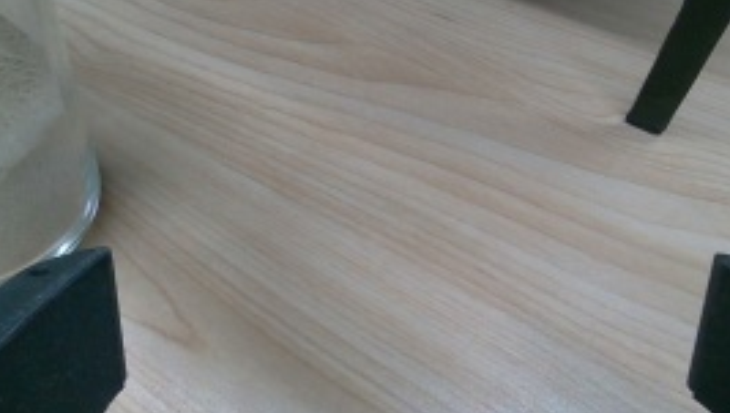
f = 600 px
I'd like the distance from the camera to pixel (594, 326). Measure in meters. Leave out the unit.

0.13

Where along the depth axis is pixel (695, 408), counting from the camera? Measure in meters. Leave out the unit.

0.12

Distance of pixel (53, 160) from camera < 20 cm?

yep

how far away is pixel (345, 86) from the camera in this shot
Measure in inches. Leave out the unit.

7

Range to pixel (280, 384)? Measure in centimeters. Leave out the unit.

11

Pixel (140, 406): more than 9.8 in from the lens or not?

nope

